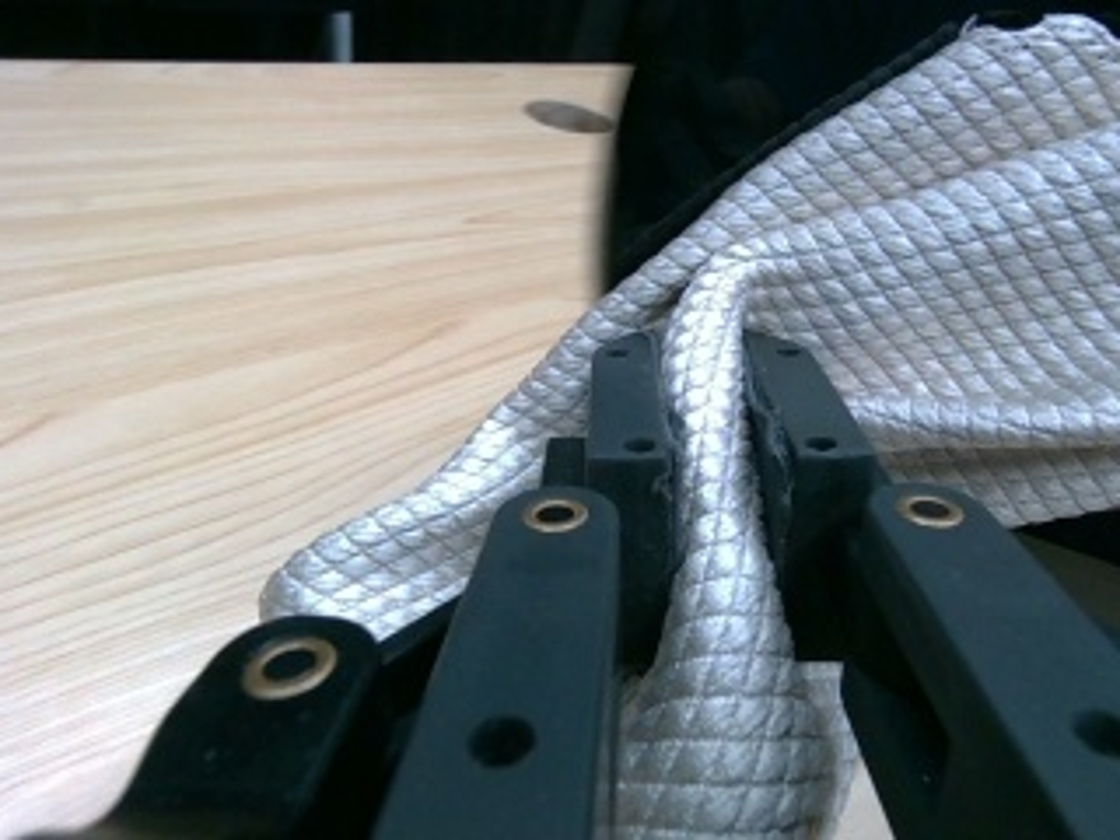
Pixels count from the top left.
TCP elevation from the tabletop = 85 mm
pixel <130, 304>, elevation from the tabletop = 0 mm
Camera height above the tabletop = 147 mm
